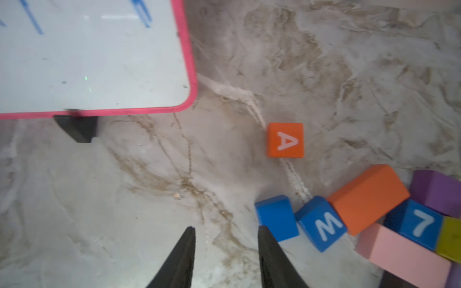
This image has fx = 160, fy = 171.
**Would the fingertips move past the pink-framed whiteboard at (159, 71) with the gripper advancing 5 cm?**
No

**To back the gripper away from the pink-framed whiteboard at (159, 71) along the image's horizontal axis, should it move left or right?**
right

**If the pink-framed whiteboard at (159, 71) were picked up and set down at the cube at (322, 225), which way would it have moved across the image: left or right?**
right

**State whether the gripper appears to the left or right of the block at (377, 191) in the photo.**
left

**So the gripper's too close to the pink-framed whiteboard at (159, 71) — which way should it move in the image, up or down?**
down

